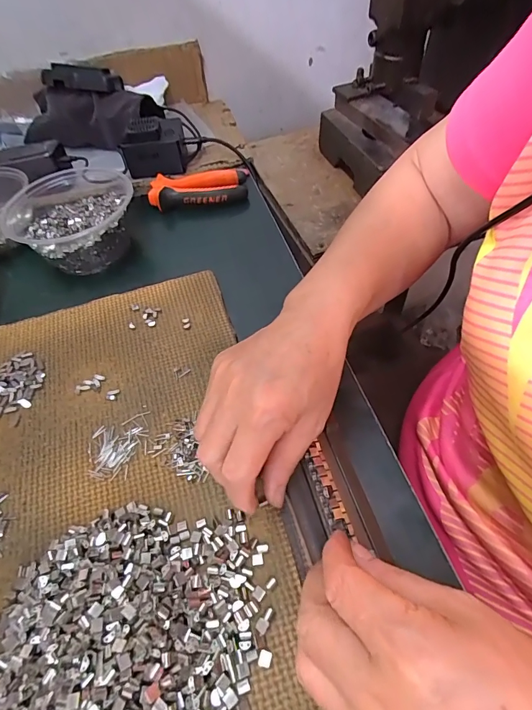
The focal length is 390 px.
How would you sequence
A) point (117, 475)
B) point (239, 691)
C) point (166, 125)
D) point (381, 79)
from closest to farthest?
point (239, 691) < point (117, 475) < point (381, 79) < point (166, 125)

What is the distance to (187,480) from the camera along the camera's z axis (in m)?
0.275

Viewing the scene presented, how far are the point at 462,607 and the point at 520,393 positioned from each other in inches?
4.23

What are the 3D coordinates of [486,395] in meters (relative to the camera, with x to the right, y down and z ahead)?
(0.135, 0.025, 0.238)

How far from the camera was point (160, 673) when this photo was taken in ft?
0.657

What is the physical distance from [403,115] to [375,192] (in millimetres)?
219

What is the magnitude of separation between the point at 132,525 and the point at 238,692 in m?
0.109

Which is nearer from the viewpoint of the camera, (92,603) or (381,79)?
(92,603)

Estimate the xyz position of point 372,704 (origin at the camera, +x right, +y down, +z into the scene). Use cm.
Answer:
(4.2, 13.8, 15.3)

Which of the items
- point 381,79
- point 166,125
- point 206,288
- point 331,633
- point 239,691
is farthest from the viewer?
point 166,125

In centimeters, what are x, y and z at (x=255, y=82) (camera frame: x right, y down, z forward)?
(-1.8, -46.8, 66.7)

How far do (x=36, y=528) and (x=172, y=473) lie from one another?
96mm

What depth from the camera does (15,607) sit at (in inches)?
9.21

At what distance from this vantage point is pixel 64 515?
10.56 inches

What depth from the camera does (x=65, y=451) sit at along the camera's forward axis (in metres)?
0.296

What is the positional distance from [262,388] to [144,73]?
0.669m

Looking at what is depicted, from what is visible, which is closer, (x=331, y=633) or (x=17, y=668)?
(x=331, y=633)

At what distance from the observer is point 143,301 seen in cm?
38.3

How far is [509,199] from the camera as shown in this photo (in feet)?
0.774

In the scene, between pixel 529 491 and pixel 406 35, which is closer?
pixel 529 491

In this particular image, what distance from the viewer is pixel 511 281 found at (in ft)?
0.698

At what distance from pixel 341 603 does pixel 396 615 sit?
0.084ft

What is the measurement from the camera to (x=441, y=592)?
7.10 inches
